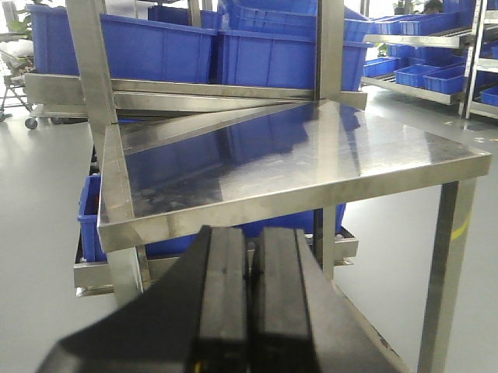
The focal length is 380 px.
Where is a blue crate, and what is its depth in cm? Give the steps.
Location: (447, 81)
Edge pixels: (443, 69), (447, 93)
Apparent size = √((447 − 443)² + (93 − 69)²) = 24 px
Real size ≈ 24.3 cm
Depth = focal length × real size ÷ apparent size = 380 × 24.3 ÷ 24 = 384.8 cm
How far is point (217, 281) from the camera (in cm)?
8.7
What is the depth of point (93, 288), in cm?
110.3
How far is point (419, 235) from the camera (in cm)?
173.4
